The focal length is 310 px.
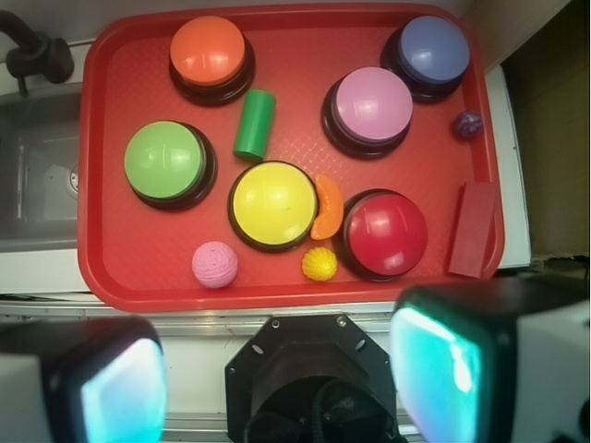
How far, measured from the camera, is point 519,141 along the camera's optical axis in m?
0.318

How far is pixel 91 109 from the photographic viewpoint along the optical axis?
0.982ft

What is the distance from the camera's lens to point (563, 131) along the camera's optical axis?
0.275m

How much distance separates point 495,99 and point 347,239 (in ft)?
0.785

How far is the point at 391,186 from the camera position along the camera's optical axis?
0.308 m

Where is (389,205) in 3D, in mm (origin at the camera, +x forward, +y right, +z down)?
(272, 97, -18)

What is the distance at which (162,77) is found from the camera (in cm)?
31.5

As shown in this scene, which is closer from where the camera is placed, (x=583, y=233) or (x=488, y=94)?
(x=583, y=233)

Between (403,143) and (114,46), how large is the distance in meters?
0.326

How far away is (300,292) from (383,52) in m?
0.264

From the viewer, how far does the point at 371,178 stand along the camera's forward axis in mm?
308

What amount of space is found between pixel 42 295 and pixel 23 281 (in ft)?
0.086

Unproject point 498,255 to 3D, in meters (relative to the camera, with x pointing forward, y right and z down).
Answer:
(0.292, 0.217, 0.029)

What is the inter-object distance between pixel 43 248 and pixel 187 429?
23.2 centimetres

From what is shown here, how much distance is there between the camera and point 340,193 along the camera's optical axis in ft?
0.938

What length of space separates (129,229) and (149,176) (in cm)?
6.2

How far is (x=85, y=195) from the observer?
0.287 metres

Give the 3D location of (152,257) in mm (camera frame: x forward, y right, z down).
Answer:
(294, -124, 31)

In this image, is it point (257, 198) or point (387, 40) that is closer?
point (257, 198)

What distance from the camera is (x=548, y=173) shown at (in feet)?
0.968
